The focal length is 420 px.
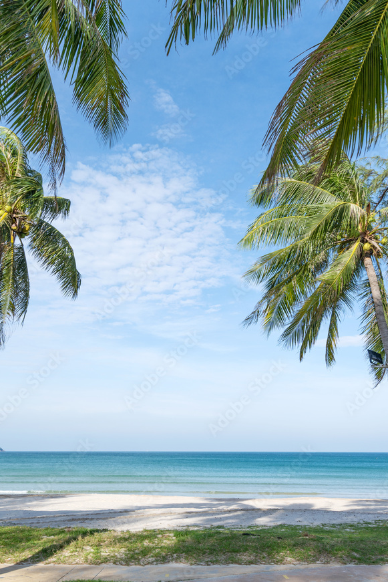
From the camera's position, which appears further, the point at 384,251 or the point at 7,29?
the point at 384,251

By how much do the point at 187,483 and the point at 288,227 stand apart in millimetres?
27004

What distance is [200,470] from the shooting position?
1912 inches

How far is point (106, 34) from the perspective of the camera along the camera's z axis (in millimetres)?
4948

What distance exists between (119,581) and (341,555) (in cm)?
329

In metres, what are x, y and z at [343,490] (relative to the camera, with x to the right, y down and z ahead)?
(9.30, 12.40, 26.64)

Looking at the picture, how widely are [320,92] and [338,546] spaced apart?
6504 millimetres

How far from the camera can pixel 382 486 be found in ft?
95.0

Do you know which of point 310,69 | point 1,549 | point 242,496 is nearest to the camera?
point 310,69

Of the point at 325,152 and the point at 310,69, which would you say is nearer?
the point at 310,69

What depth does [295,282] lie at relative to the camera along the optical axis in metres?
10.3

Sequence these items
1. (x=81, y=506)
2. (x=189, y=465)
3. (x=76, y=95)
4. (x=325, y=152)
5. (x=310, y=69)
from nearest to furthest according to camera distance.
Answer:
(x=310, y=69), (x=325, y=152), (x=76, y=95), (x=81, y=506), (x=189, y=465)

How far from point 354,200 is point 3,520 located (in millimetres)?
11371

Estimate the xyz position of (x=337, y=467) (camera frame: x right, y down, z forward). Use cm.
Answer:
(1804, 2212, 5377)

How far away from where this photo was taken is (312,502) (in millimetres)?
14935

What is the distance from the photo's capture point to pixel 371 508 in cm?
1330

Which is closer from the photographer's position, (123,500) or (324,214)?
(324,214)

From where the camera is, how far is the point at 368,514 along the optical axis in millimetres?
11749

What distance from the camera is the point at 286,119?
3.35 meters

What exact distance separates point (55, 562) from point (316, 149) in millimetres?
6190

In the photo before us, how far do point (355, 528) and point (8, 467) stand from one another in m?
51.9

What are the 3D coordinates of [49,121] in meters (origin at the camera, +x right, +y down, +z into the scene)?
(-1.31, -1.53, 3.82)

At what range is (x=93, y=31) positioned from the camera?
429 centimetres
